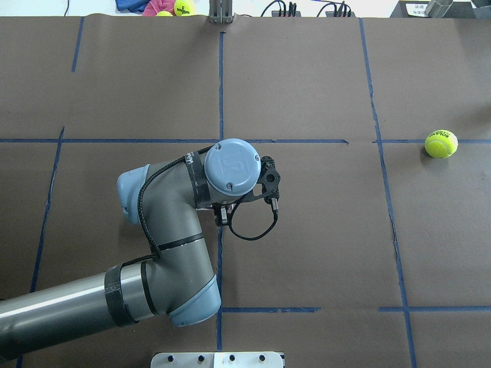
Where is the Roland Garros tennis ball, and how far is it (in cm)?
(439, 143), 83.6 cm
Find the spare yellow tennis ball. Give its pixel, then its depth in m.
(182, 7), 1.121 m
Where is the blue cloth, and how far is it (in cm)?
(123, 6), 117.4 cm
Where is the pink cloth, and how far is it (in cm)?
(154, 6), 115.8 cm
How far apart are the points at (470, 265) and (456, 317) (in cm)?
12.0
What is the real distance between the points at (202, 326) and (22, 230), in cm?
46.4
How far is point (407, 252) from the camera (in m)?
0.798
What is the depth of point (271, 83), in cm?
96.3
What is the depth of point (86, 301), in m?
0.470
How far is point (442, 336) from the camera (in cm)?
74.2
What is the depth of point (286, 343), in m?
0.734
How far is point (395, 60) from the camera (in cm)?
98.5
